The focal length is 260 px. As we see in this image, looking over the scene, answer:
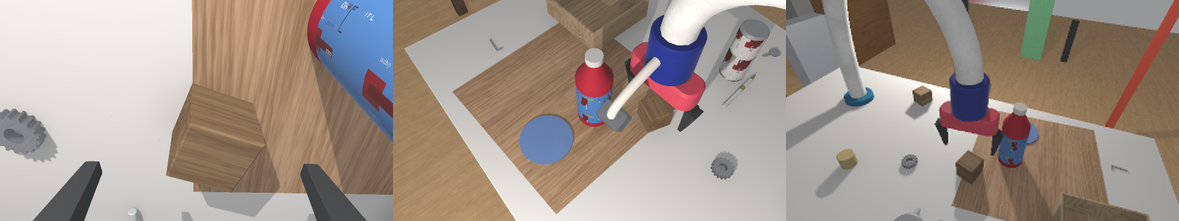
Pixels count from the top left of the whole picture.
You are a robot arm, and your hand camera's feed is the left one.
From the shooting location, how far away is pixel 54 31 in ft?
0.544

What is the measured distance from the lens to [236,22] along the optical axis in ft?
0.526

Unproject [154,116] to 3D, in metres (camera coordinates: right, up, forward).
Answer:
(-0.033, -0.005, 0.204)

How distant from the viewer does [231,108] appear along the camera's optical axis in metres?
0.176

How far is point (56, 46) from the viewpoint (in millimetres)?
172

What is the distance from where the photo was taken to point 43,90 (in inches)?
7.54

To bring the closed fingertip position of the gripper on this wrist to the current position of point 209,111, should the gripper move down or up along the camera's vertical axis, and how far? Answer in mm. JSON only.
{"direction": "up", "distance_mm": 30}

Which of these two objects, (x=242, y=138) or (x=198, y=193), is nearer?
(x=242, y=138)

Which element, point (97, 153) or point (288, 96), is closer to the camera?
point (288, 96)

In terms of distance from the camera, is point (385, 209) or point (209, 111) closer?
point (209, 111)

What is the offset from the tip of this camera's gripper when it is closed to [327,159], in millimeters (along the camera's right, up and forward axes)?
(114, -13, 91)

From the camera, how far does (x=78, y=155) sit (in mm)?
231

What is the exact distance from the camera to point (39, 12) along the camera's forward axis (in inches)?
6.27

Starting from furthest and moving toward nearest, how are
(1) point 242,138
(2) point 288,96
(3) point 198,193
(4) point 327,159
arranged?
(3) point 198,193 → (4) point 327,159 → (2) point 288,96 → (1) point 242,138

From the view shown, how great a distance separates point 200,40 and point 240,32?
0.084 feet

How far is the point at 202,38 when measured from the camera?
0.167 metres

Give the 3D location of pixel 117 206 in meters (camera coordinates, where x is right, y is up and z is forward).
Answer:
(-0.083, -0.102, 0.273)

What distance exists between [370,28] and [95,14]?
0.481 ft

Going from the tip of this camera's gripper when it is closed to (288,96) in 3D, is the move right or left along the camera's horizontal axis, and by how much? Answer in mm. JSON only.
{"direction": "right", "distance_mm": 66}

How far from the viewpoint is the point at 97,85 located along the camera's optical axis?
0.189 metres

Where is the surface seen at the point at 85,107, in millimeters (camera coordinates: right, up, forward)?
(-86, 3, 200)

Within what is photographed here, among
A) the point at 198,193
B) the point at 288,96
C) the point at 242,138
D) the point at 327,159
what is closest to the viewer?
the point at 242,138

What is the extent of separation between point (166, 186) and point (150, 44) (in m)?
0.145

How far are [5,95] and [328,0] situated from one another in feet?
0.752

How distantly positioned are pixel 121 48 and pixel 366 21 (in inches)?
5.42

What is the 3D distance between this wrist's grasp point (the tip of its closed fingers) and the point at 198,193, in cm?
13.3
